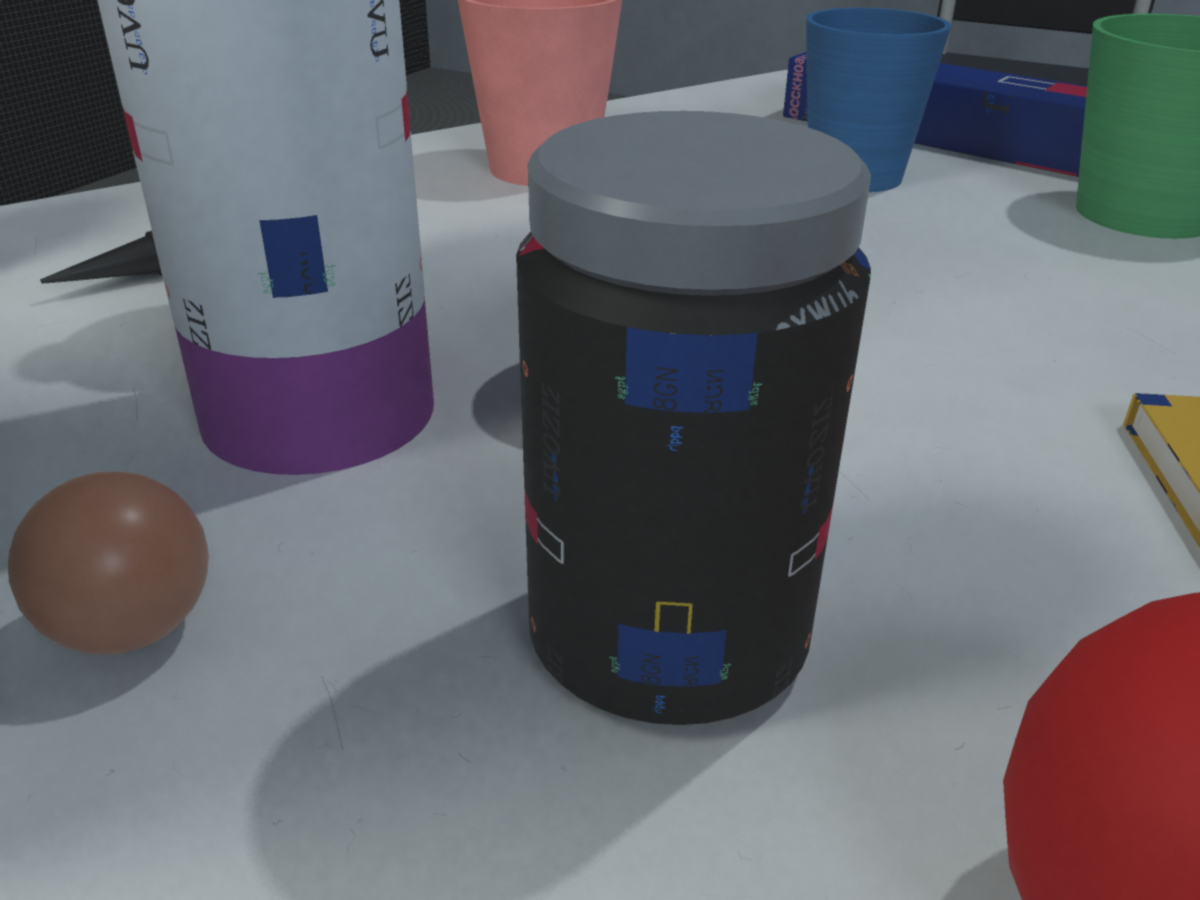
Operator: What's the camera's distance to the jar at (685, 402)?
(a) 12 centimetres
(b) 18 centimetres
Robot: (b) 18 centimetres
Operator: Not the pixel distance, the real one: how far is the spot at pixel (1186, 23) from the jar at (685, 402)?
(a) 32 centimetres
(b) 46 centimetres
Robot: (b) 46 centimetres
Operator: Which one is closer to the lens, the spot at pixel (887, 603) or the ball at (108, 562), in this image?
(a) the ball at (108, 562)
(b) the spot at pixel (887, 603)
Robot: (a) the ball at (108, 562)
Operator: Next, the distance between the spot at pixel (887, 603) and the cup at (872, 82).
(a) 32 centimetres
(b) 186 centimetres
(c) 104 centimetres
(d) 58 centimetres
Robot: (a) 32 centimetres
